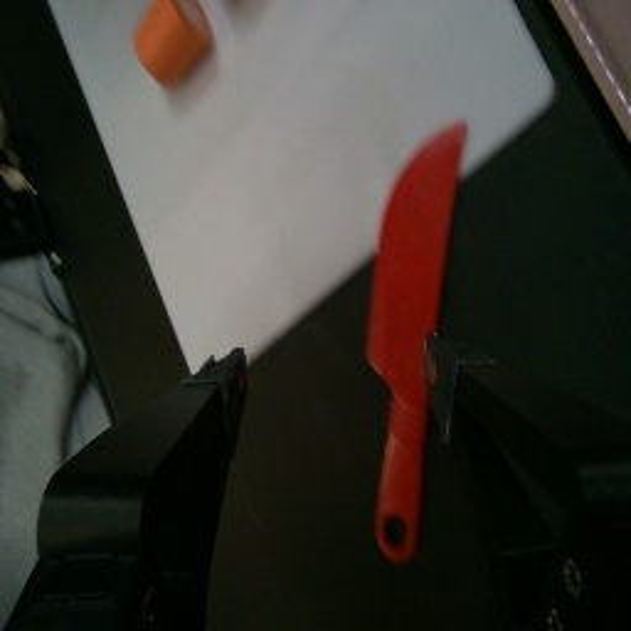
Find the red toy knife. Give the pixel, then the depth in centimetres. Format: JSON
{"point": [407, 272], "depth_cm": 23}
